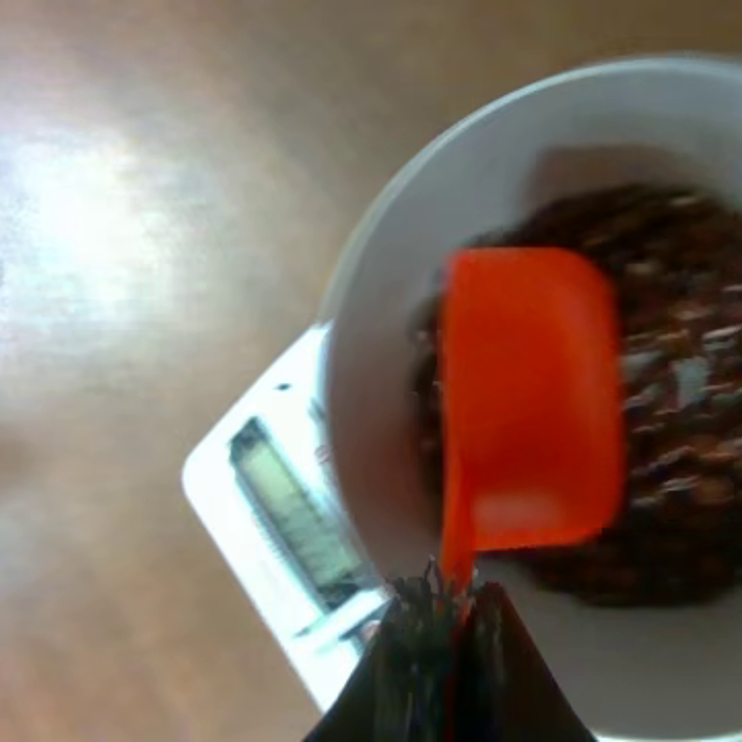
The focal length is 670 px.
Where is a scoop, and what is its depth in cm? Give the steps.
Pixel: (532, 339)
Endpoints: (531, 248), (531, 545)
Size in pixels = 545 − 248 = 297 px
Real size ≈ 5.6 cm
Distance = focal length × real size ÷ size in pixels = 670 × 5.6 ÷ 297 = 12.6 cm
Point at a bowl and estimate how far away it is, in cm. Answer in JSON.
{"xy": [738, 668], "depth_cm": 12.1}
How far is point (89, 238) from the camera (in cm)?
27.3
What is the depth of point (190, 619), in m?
0.26
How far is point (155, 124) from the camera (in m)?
0.26
